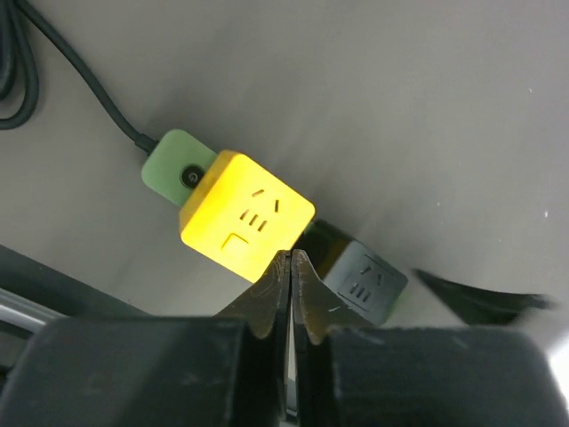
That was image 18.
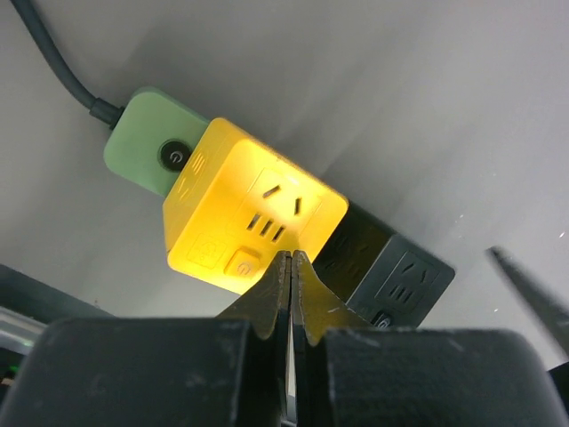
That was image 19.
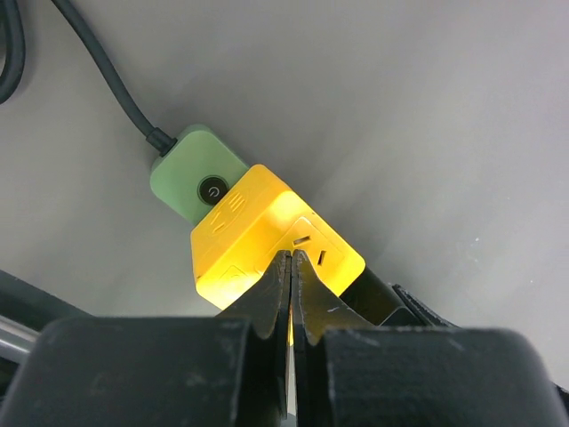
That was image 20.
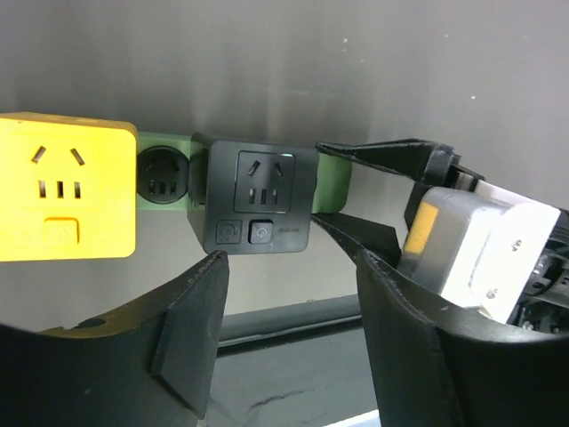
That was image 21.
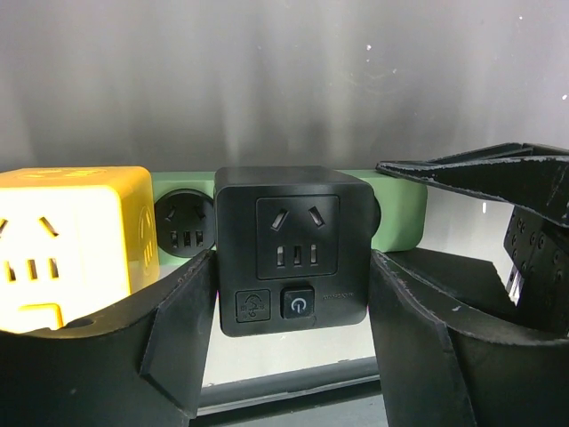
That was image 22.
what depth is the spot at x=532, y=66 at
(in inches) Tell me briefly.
The depth is 8.9 in.
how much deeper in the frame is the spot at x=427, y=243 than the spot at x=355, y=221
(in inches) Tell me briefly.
Roughly 4.7 in.
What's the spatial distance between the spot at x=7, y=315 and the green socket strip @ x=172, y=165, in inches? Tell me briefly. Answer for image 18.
6.4 in
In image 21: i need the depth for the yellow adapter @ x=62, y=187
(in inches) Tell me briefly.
About 5.8 in.
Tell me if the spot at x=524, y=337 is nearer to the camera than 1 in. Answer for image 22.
no
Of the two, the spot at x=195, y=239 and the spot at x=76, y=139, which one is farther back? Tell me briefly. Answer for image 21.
That would be the spot at x=195, y=239.
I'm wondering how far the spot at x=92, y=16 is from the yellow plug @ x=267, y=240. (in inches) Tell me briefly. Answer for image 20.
5.8 in or so.
